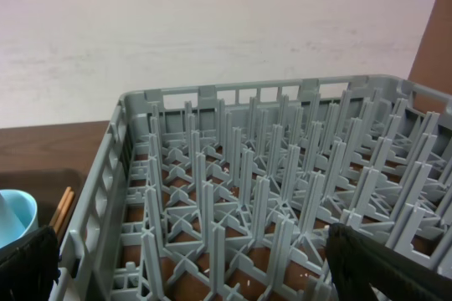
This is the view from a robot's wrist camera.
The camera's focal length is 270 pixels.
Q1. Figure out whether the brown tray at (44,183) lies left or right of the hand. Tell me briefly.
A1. Left, as far as I can tell.

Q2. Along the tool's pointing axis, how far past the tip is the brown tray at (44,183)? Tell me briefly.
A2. The brown tray at (44,183): 11.0 inches.

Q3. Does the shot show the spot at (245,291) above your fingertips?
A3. No.

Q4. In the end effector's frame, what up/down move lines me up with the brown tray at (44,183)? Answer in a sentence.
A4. The gripper should go 5.8 inches down.

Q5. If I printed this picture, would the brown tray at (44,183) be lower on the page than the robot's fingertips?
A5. No.

